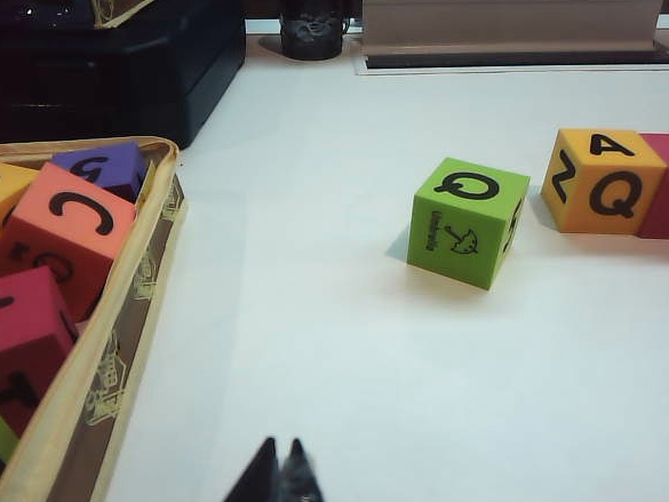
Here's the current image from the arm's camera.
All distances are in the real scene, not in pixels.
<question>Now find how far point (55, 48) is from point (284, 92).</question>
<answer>223 mm</answer>
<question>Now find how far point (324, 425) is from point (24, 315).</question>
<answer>133 mm</answer>
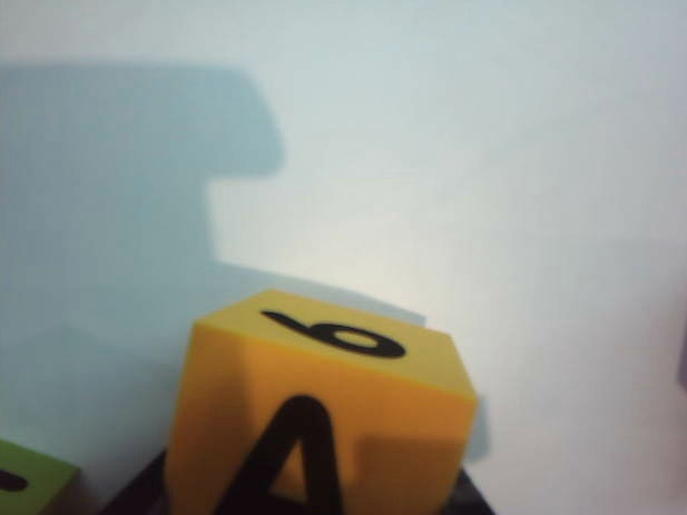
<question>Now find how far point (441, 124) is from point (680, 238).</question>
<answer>82 mm</answer>
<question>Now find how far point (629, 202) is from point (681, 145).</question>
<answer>24 mm</answer>
